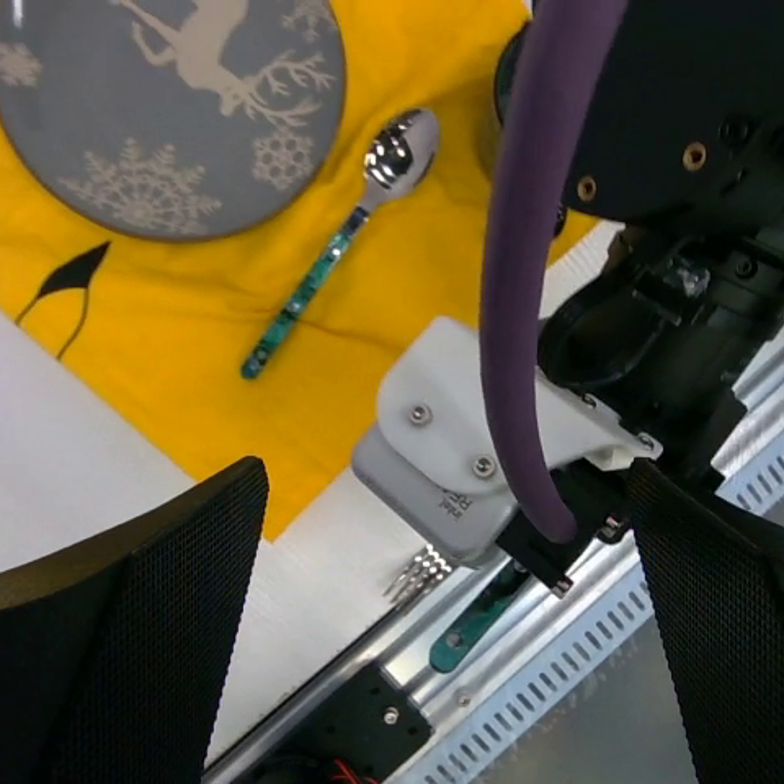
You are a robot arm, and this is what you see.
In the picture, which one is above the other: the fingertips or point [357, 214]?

In the picture, point [357, 214] is above the fingertips.

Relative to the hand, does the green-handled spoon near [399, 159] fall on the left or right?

Going by the photo, left.

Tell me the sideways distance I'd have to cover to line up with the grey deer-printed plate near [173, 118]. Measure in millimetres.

About 177 mm to the left.

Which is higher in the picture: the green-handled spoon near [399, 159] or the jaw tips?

The green-handled spoon near [399, 159] is higher in the picture.

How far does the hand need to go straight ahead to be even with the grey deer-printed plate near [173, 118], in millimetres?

Close to 316 mm.

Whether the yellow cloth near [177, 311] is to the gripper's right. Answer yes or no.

No

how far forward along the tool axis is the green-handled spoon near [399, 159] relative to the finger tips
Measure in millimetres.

The green-handled spoon near [399, 159]: 298 mm.

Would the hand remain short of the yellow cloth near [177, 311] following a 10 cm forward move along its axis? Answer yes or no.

Yes

